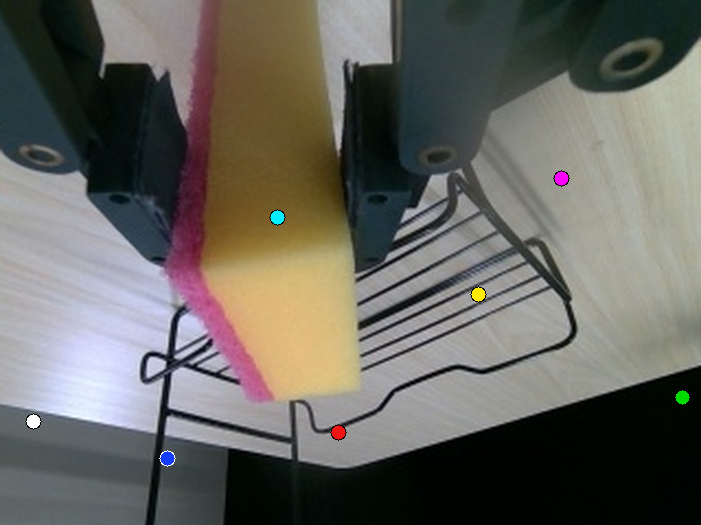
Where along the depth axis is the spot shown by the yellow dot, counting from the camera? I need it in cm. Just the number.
32.4

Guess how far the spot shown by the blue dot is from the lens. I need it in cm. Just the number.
145.1

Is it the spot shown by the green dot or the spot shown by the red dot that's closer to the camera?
spot shown by the red dot

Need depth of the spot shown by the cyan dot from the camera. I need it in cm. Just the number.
7.9

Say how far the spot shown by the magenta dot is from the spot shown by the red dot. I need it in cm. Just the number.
39.0

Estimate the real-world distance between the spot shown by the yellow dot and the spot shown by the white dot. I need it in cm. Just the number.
134.1

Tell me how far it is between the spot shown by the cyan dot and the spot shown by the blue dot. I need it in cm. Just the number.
161.1

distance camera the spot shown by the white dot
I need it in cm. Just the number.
120.0

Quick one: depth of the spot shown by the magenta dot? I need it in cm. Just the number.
24.3

